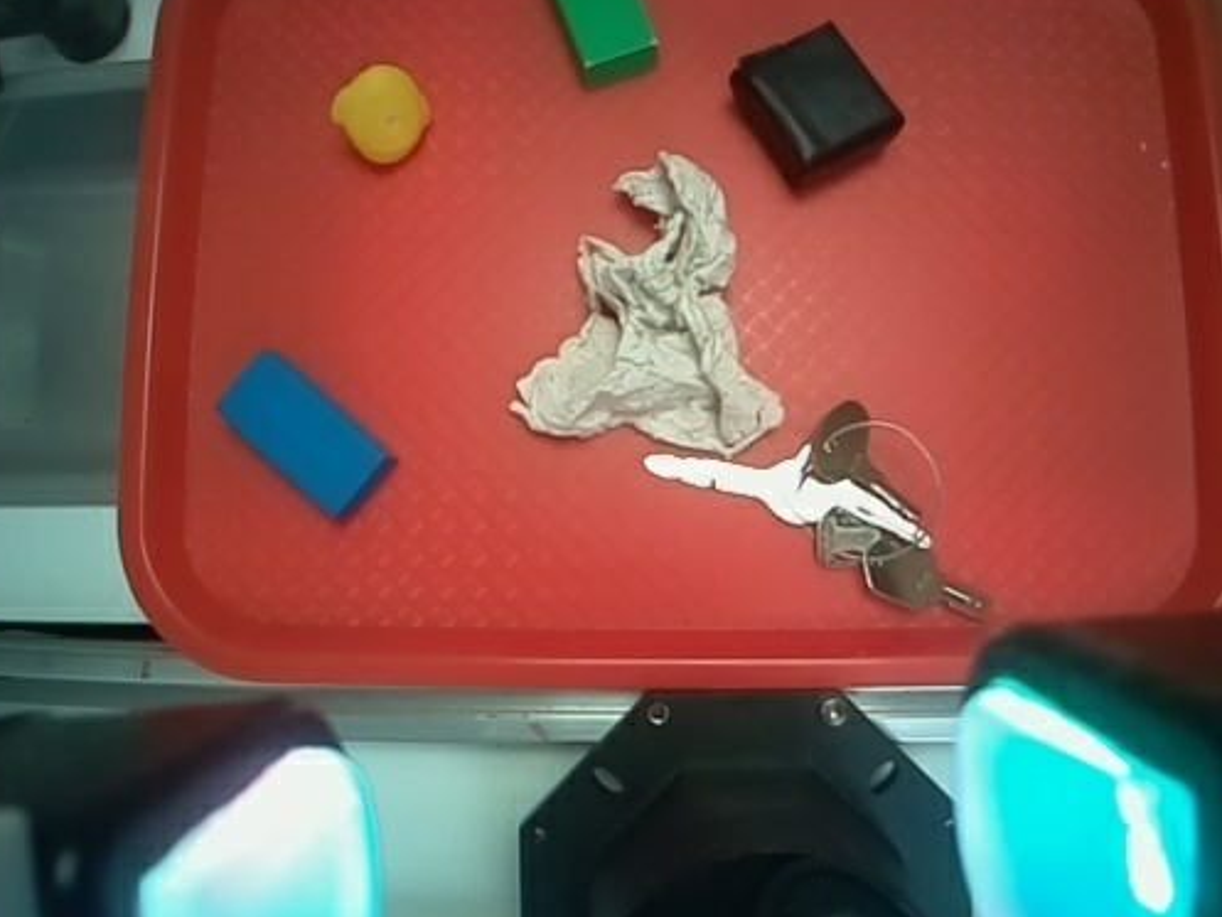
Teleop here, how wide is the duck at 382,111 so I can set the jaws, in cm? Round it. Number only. 3
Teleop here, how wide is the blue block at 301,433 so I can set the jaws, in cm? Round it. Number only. 3
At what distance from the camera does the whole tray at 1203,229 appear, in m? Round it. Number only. 0.29
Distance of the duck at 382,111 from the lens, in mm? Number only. 277
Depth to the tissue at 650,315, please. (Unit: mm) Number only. 268
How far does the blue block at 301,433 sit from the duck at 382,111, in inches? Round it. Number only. 5
